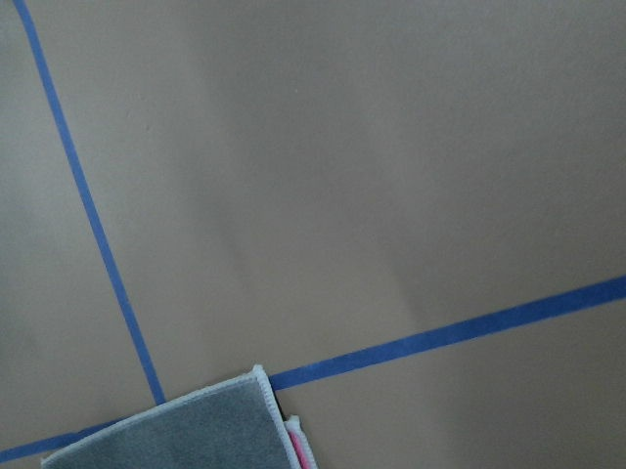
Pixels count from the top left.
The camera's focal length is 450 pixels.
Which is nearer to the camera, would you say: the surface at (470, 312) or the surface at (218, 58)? the surface at (470, 312)
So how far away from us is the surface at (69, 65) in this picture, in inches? 12.2in
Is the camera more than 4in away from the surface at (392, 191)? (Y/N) Y
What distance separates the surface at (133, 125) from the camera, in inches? 11.5in
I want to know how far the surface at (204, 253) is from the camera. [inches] 11.0in
